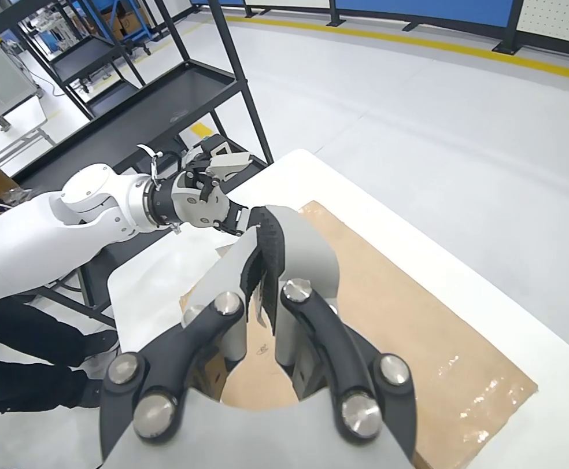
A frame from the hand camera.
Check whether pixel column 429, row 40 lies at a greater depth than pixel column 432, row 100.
yes
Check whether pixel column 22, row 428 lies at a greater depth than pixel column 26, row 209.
yes
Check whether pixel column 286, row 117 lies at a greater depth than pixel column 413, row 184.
yes
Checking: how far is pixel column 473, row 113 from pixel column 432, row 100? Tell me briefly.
I'd say 0.8 feet.
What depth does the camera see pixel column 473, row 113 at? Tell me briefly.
Looks like 4.9 feet.
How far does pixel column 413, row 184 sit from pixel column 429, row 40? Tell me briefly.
My estimate is 4.7 feet.
